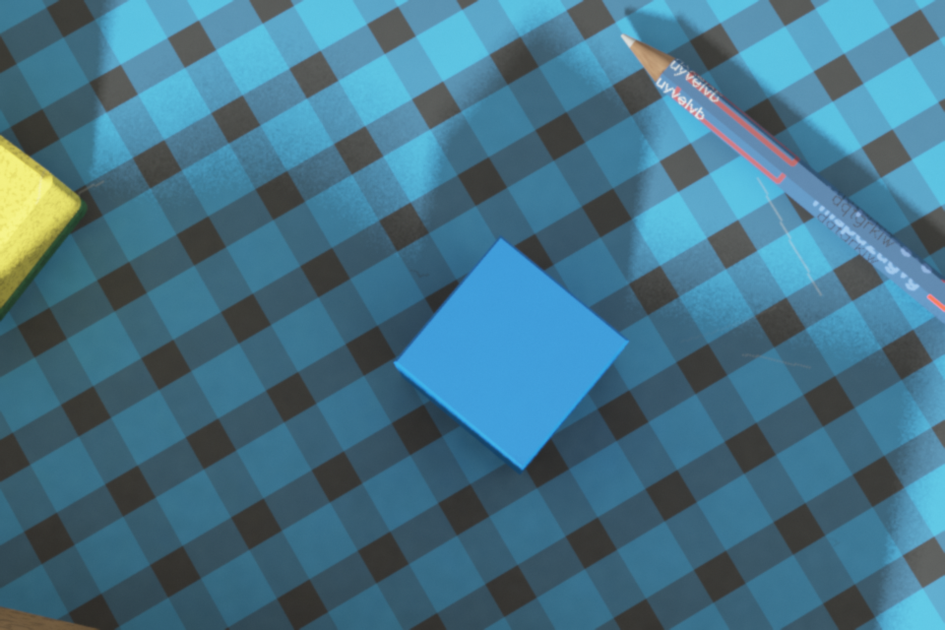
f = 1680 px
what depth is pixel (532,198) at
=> Approximately 44.4 cm.
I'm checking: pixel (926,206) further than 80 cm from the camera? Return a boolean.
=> False
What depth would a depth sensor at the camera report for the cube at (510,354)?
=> Approximately 39.9 cm.
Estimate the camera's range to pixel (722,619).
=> Approximately 43.0 cm.
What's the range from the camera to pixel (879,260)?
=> Approximately 43.4 cm.
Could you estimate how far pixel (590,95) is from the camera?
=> Approximately 44.8 cm.
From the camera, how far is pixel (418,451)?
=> Approximately 43.6 cm.
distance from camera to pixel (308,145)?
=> Approximately 44.7 cm.
